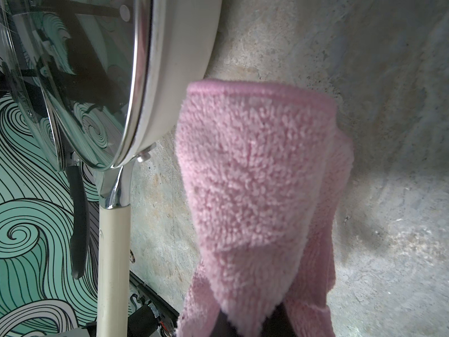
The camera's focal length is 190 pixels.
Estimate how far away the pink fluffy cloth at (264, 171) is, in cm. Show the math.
Physical size ~ 7.2 cm
Endpoints: (264, 83), (264, 320)
Size in the image = 320 - 83 = 237 px
Depth = focal length * physical size / size in the image = 190 * 7.2 / 237 = 5.8 cm
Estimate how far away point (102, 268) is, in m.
0.19
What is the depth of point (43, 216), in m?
0.54
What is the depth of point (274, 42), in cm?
14.1
